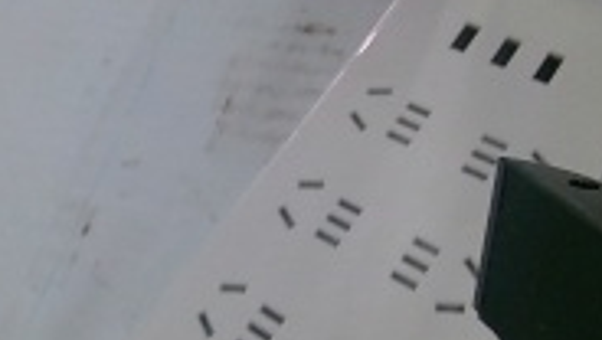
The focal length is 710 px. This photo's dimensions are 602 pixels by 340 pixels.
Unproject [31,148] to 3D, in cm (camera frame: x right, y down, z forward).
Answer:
(-11.1, -0.9, 27.8)

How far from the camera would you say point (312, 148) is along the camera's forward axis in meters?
0.236

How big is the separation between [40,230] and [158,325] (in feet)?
0.266

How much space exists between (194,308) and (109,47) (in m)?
0.148

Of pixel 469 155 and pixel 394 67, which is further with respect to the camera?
pixel 394 67

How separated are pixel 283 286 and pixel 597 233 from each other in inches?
5.11

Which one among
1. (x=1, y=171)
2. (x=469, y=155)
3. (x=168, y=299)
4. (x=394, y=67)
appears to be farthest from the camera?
(x=1, y=171)

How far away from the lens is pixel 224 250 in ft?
0.712

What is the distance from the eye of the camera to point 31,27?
31.7 cm

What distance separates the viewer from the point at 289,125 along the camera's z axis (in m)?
0.277

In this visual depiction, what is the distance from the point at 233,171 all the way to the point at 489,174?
0.090 m

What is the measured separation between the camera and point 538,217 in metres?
0.100

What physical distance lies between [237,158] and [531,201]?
0.177m

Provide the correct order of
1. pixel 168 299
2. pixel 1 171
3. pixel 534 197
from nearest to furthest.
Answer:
pixel 534 197, pixel 168 299, pixel 1 171

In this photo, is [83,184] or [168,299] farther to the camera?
[83,184]

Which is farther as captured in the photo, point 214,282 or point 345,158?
point 345,158

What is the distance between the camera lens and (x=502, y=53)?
0.253 metres

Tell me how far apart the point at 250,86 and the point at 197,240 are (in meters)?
0.071

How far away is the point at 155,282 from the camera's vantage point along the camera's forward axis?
243mm

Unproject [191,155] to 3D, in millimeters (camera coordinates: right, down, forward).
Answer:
(-43, -6, 272)

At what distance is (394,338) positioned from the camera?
20.0 cm

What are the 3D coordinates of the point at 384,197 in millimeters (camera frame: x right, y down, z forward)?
(24, 9, 225)

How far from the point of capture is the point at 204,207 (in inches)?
10.21
